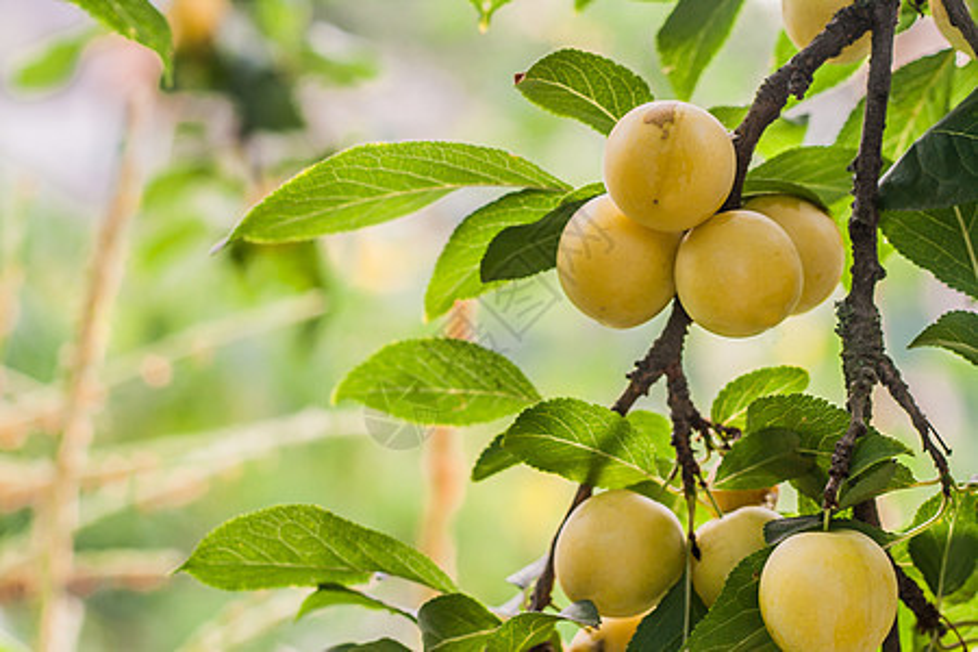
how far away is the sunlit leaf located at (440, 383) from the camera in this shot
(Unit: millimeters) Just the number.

416

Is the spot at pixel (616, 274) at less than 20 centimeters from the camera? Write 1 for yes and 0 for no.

0

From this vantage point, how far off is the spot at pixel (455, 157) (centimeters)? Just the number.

38.6

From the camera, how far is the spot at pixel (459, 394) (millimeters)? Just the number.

416

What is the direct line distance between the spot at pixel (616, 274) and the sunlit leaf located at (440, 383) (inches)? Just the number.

2.9

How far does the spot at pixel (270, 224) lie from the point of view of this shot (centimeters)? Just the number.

38.8

